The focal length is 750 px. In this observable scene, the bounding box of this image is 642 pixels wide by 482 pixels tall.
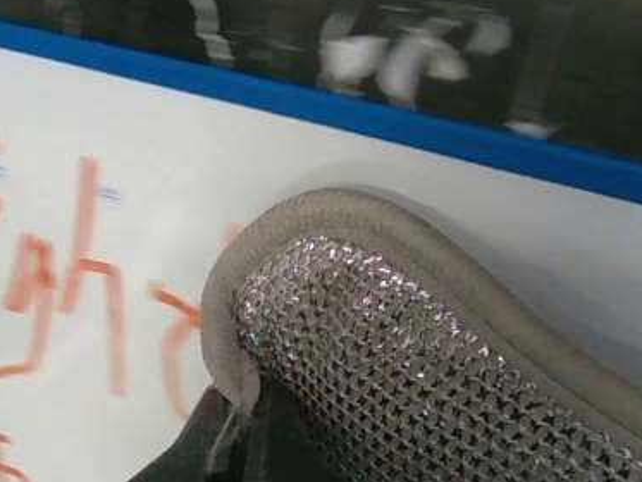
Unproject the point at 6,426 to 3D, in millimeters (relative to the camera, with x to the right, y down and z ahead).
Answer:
(-87, 51, 198)

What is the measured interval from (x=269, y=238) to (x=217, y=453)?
45mm

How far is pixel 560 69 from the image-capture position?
4.70 inches

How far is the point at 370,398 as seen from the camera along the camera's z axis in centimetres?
12.5

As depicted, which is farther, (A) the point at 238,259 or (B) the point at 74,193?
(B) the point at 74,193

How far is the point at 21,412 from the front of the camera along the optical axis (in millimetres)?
193

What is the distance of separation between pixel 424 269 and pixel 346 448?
0.115ft

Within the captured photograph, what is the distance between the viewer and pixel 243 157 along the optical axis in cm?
14.7

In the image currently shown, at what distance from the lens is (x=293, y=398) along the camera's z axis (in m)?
0.133

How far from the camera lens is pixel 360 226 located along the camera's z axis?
5.00 inches

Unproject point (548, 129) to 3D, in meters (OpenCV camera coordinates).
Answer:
(0.036, -0.017, 0.122)

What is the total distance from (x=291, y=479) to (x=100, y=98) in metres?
0.102

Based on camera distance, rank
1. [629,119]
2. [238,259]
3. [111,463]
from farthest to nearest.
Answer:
1. [111,463]
2. [238,259]
3. [629,119]

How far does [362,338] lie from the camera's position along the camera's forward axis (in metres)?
0.125

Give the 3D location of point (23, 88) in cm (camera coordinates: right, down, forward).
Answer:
(-6.8, -3.5, 17.1)

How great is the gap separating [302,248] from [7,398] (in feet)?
0.366

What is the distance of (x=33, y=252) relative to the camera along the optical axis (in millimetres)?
179

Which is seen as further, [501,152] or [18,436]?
[18,436]

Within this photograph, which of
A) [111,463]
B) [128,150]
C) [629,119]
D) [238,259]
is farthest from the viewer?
[111,463]

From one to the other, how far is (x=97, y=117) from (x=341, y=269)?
0.070 metres

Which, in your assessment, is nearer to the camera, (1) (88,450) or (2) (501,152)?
(2) (501,152)

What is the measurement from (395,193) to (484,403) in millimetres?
40

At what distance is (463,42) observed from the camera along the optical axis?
0.411ft
